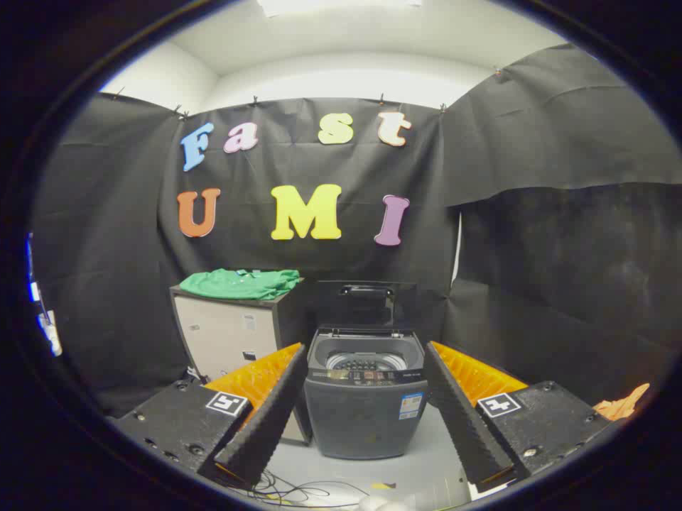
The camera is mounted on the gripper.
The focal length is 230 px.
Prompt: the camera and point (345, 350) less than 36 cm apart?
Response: No.

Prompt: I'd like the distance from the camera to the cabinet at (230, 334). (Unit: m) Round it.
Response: 0.55 m.

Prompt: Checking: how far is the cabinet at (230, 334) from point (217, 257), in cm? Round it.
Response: 76 cm.

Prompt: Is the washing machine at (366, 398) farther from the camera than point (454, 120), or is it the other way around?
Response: Point (454, 120).

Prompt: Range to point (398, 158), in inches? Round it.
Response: 44 in.

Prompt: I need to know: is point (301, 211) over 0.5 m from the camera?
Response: Yes.

